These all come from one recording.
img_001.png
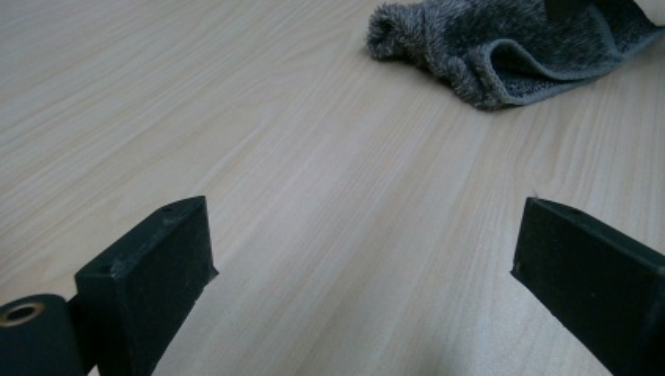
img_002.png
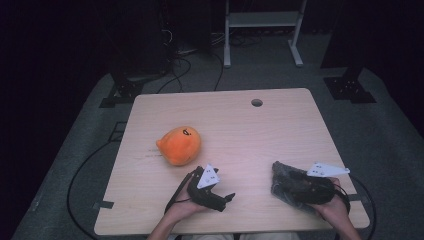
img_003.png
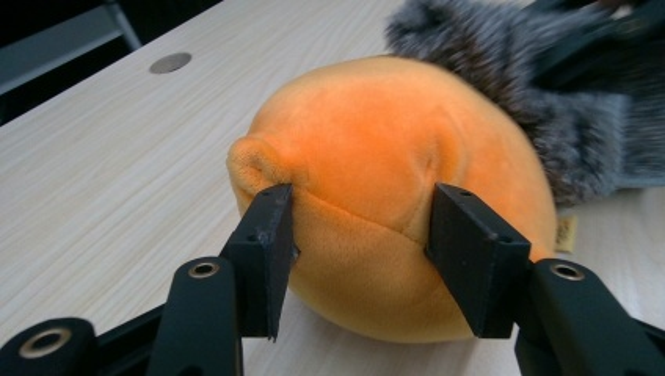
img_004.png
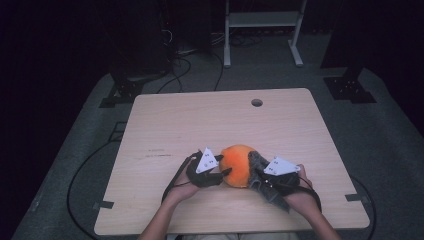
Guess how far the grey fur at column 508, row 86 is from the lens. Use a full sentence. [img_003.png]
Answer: From where the picture was taken, the grey fur at column 508, row 86 is about 13.4 centimeters away.
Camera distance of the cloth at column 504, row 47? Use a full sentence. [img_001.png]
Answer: Judging by eye, the cloth at column 504, row 47 is 20.4 centimeters from the camera.
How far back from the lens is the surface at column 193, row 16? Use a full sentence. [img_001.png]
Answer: Seen from the camera, the surface at column 193, row 16 lies at a depth of 30.9 centimeters.
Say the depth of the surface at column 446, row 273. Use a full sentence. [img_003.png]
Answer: Along the camera's viewing axis, the surface at column 446, row 273 is 8.9 centimeters out.
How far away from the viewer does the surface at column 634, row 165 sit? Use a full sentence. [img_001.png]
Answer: From the lens, the surface at column 634, row 165 is about 18.1 centimeters away.
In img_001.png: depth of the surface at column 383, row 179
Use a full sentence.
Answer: The surface at column 383, row 179 is at a depth of 18.1 centimeters.
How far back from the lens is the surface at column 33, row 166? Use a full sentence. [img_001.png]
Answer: The distance from the camera to the surface at column 33, row 166 is 19.6 centimeters.
